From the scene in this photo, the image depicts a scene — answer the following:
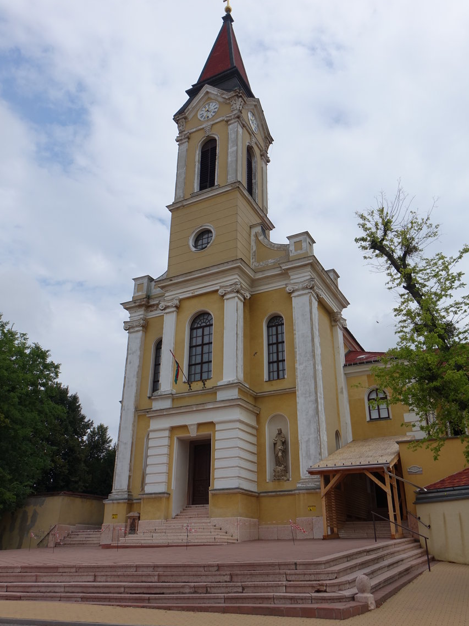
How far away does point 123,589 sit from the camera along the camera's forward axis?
10.4 meters

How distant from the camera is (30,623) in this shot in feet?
28.1

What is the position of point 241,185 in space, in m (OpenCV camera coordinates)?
(0.39, -6.98, 28.67)

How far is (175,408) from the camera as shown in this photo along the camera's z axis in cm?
2404

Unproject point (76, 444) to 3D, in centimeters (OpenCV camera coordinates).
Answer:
(-1117, 928, 3721)

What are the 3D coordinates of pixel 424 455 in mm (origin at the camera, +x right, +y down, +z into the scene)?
(7240, 5423, 19952)

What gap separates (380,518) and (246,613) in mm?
15986

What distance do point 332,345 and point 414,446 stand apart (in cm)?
1459

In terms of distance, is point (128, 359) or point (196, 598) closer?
point (196, 598)

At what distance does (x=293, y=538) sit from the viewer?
20.5 metres

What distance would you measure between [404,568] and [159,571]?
589 centimetres

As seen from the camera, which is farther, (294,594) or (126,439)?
(126,439)

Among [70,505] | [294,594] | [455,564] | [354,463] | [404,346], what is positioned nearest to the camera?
[294,594]

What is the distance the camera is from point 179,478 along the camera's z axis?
23521 millimetres

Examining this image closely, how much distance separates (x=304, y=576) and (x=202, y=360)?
1663cm

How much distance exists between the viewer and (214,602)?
9302mm

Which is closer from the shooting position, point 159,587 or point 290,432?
point 159,587

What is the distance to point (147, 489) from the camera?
2330cm

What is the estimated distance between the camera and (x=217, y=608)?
9036 millimetres

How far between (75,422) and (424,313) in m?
32.2

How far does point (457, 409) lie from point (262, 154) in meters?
25.0

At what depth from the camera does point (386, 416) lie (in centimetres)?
2661

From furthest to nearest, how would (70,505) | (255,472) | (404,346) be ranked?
(70,505) > (255,472) > (404,346)
